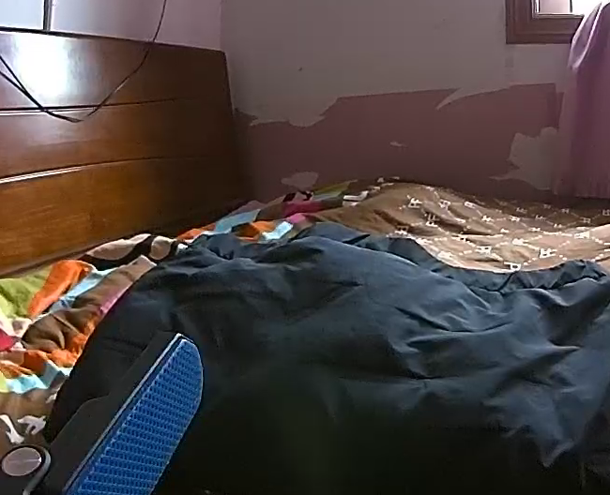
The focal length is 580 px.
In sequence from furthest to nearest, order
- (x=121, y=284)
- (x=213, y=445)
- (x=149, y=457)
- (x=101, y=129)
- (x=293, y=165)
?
(x=293, y=165), (x=101, y=129), (x=121, y=284), (x=213, y=445), (x=149, y=457)

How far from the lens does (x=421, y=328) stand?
457mm

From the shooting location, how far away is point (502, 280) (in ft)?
1.855

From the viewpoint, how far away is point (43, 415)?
0.578 meters

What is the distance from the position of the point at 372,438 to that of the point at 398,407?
0.029 meters

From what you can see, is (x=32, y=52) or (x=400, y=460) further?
(x=32, y=52)

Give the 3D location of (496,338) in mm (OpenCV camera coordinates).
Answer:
(147, 74, 432)

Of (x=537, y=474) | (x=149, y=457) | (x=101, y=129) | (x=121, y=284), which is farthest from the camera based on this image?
(x=101, y=129)

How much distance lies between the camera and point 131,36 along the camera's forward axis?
148.7cm

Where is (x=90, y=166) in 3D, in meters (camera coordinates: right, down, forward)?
(-0.514, -0.174, 1.295)

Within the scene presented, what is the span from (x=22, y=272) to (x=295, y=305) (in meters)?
0.863

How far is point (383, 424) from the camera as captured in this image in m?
0.385

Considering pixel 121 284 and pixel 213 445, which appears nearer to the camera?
pixel 213 445

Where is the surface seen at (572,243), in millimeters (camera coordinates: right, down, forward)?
(433, 0, 869)

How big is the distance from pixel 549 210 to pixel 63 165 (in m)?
1.157

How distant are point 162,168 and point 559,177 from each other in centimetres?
107.2

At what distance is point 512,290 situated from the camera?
0.537 metres

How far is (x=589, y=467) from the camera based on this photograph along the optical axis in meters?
0.338

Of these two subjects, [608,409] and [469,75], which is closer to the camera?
[608,409]

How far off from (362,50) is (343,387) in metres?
1.449

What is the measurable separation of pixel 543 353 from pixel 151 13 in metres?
1.494

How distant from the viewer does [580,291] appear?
0.511 metres

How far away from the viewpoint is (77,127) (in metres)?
1.248
